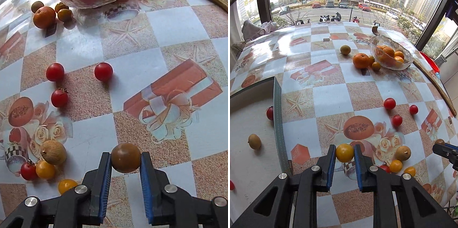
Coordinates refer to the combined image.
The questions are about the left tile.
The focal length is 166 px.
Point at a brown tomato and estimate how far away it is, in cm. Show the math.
Position in the image: (125, 156)
Endpoints: (110, 158), (140, 158)
Size in the image = 140 - 110 = 30 px
Actual size ≈ 2.1 cm
Distance from the camera = focal length * actual size / size in the image = 166 * 2.1 / 30 = 11.6 cm
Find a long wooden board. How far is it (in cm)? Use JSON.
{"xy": [223, 4], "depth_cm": 16.2}
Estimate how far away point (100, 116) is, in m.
0.172
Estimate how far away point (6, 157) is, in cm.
18.8
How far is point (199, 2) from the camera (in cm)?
18.1
